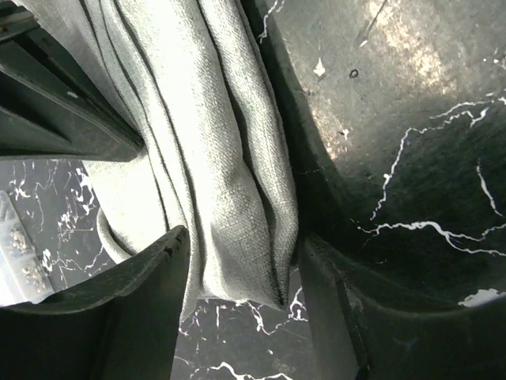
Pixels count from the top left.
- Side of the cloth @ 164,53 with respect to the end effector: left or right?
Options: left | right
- left
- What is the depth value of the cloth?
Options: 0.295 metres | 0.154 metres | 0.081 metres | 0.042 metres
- 0.154 metres
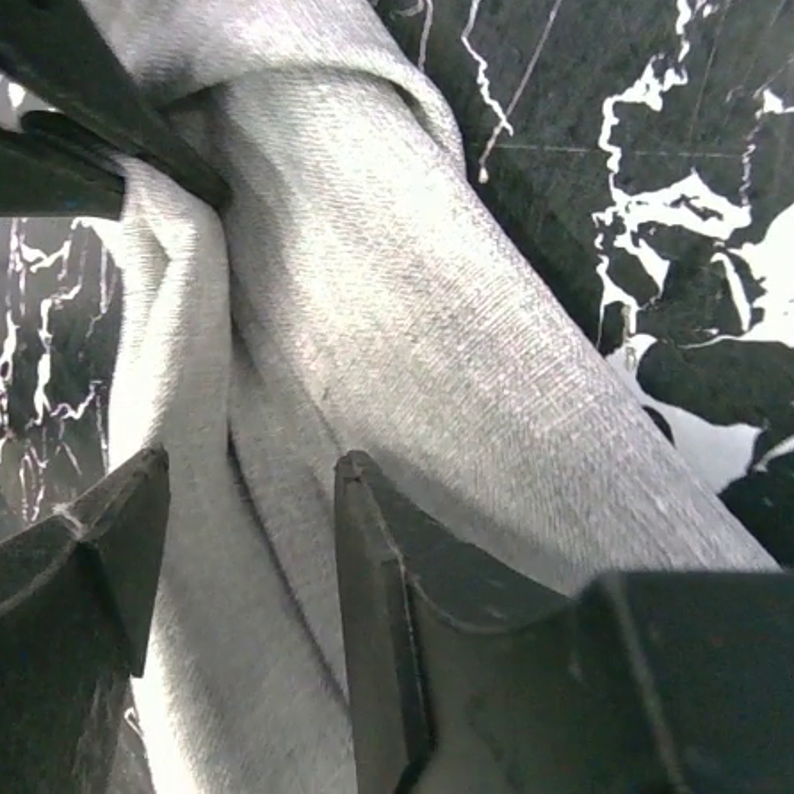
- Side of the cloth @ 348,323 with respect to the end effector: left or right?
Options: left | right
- right
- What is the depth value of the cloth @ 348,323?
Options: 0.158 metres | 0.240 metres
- 0.158 metres
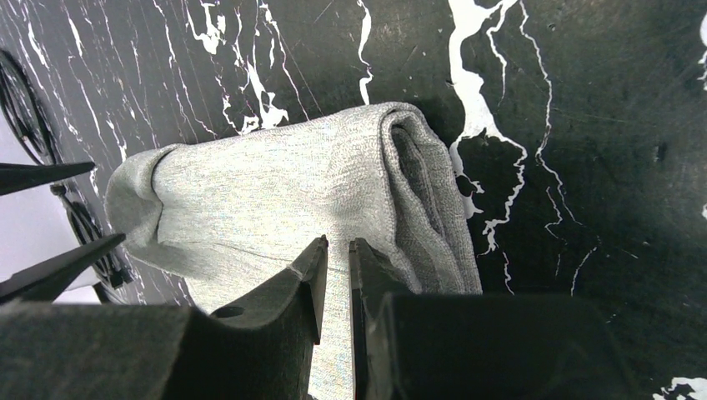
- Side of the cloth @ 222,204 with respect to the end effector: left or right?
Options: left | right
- left
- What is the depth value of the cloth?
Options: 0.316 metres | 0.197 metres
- 0.197 metres
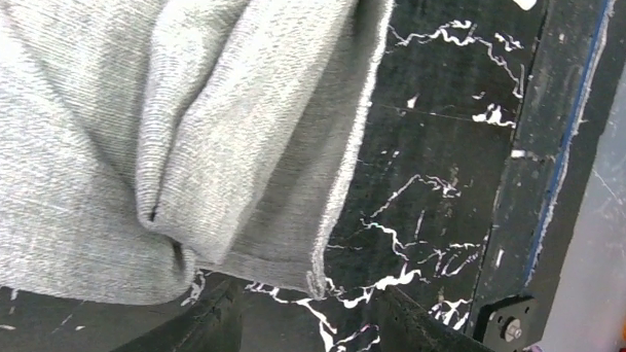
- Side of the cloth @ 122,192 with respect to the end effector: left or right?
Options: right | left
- left
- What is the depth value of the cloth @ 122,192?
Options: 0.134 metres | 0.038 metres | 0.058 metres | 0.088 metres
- 0.134 metres
